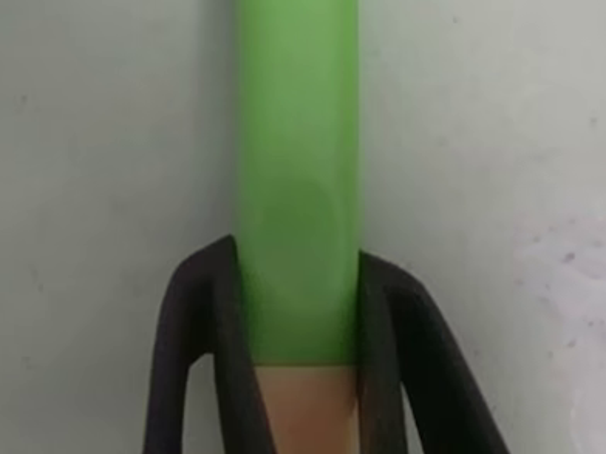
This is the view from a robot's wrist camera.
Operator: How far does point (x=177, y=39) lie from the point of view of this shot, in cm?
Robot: approximately 12 centimetres
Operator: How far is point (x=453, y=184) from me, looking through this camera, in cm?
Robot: approximately 13 centimetres
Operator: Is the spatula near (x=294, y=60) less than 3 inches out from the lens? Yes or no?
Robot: no
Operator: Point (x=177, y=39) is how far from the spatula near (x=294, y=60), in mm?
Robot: approximately 21 millimetres
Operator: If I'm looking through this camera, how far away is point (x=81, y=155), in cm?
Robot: approximately 13 centimetres
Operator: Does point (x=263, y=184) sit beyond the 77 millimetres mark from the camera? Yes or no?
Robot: yes
